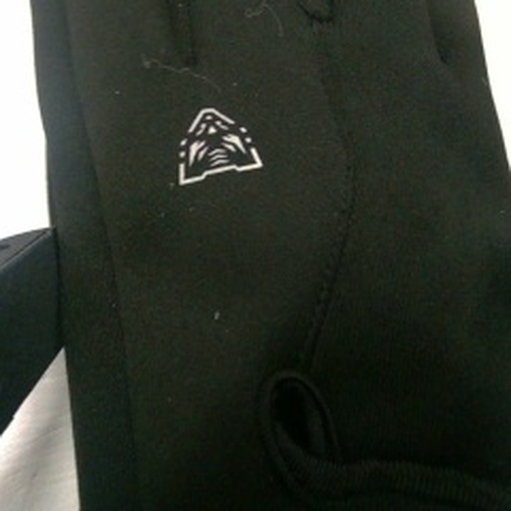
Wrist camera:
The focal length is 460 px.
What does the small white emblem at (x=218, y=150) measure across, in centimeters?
1.5 centimeters.

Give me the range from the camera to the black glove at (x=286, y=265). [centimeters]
9.1 centimeters.

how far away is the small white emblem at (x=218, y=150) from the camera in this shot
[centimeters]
10.0 centimeters.

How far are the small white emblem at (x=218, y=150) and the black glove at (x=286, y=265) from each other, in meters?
0.030 meters.

